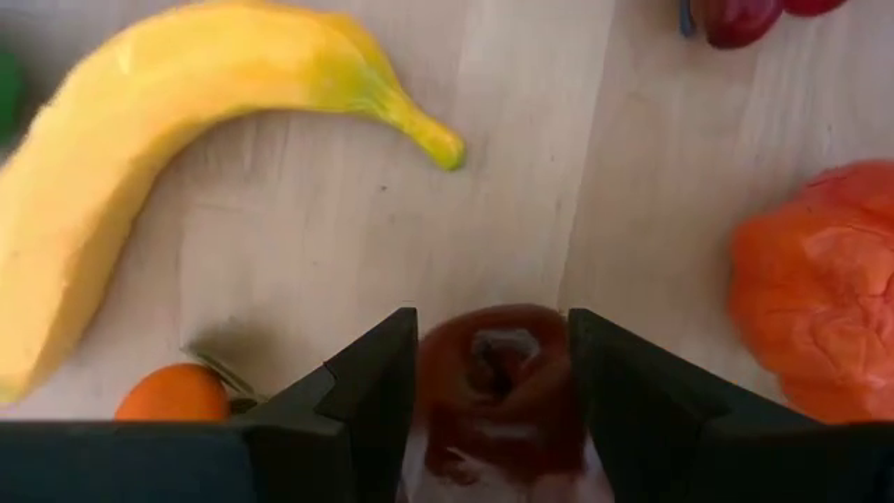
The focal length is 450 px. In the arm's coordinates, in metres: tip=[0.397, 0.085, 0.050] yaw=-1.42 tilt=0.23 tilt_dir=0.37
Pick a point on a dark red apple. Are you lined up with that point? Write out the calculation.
Dark red apple: pixel (492, 377)
Going straight down, the gripper lands at: (490, 319)
Gap right in the picture ≈ 0.000 m
Gap up in the picture ≈ -0.010 m
Picture right, in the arm's axes = (cos(yaw), sin(yaw)) = (cos(-1.42), sin(-1.42)) = (0.150, -0.989)
Picture up, in the arm's axes = (-sin(yaw), cos(yaw)) = (0.989, 0.150)
Move = gap right × picture right + gap up × picture up = 0.000 × (0.150, -0.989) + (-0.010) × (0.989, 0.150) = (-0.010, -0.002) m
Goal = tip + move = (0.397, 0.085) + (-0.010, -0.002) = (0.387, 0.083) m
Distance to move = √((-0.010)² + (-0.002)²) = 0.010 m
Lined up (within 0.02 m)? 0.010 < 0.02, so yes
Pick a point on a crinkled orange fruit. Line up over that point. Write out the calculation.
Crinkled orange fruit: pixel (824, 292)
Going straight down, the gripper lands at: (490, 319)
Gap right in the picture ≈ 0.081 m
Gap up in the picture ≈ 0.010 m
Picture right, in the arm's axes = (cos(yaw), sin(yaw)) = (cos(-1.42), sin(-1.42)) = (0.150, -0.989)
Picture up, in the arm's axes = (-sin(yaw), cos(yaw)) = (0.989, 0.150)
Move = gap right × picture right + gap up × picture up = 0.081 × (0.150, -0.989) + 0.010 × (0.989, 0.150) = (0.022, -0.079) m
Goal = tip + move = (0.397, 0.085) + (0.022, -0.079) = (0.419, 0.006) m
Distance to move = √(0.022² + (-0.079)²) = 0.082 m
Lined up to begin with (within 0.02 m)? 0.082 ≥ 0.02, so no
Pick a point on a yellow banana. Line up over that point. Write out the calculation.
Yellow banana: pixel (166, 140)
Going straight down, the gripper lands at: (490, 319)
Gap right in the picture ≈ -0.093 m
Gap up in the picture ≈ 0.051 m
Picture right, in the arm's axes = (cos(yaw), sin(yaw)) = (cos(-1.42), sin(-1.42)) = (0.150, -0.989)
Picture up, in the arm's axes = (-sin(yaw), cos(yaw)) = (0.989, 0.150)
Move = gap right × picture right + gap up × picture up = -0.093 × (0.150, -0.989) + 0.051 × (0.989, 0.150) = (0.036, 0.100) m
Goal = tip + move = (0.397, 0.085) + (0.036, 0.100) = (0.433, 0.185) m
Distance to move = √(0.036² + 0.100²) = 0.106 m
Lined up to begin with (within 0.02 m)? 0.106 ≥ 0.02, so no
